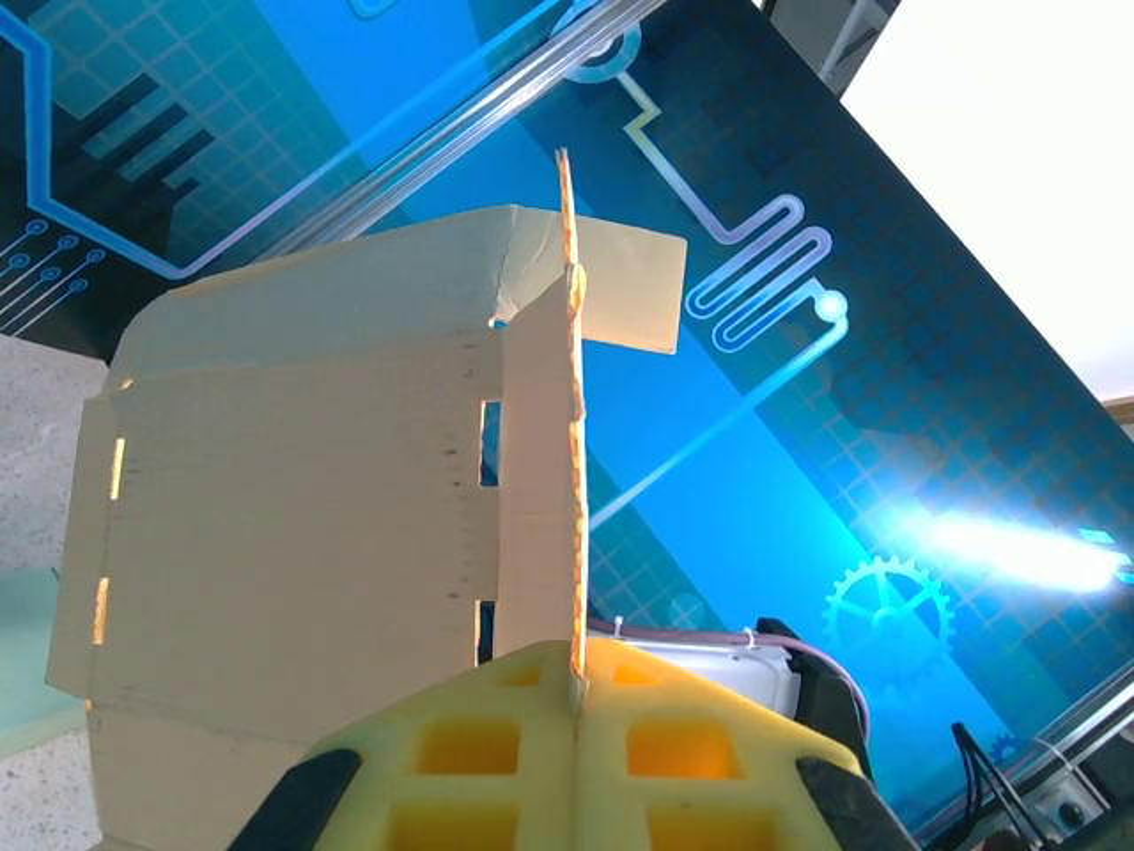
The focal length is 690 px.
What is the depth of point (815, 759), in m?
0.062
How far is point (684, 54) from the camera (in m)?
0.897
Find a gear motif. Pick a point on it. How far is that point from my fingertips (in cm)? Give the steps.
Where the fingertips would meet: pixel (576, 678), depth ≈ 9.3 cm
Gear motif: pixel (883, 607), depth ≈ 82.4 cm
Forward = object depth − fingertip depth = 82.4 − 9.3 = 73.1 cm
Right of the fingertips ≈ 37.9 cm
Down from the fingertips ≈ 18.5 cm
Straight-line distance = √(forward² + right² + down²) = √(73.1² + 37.9² + 18.5²) = 84.4 cm
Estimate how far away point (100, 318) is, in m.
0.768
